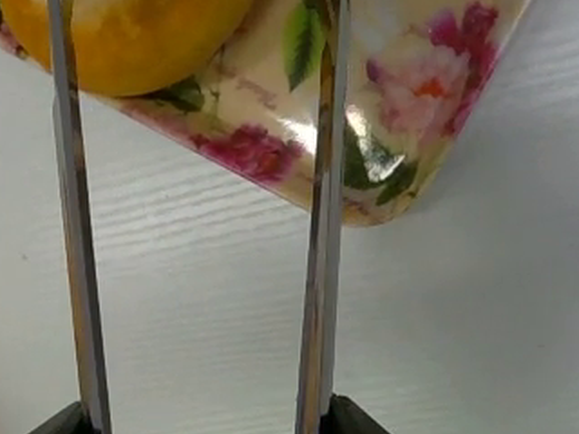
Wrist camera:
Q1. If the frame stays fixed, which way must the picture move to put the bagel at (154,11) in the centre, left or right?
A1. right

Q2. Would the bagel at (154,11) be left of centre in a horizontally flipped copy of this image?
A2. no

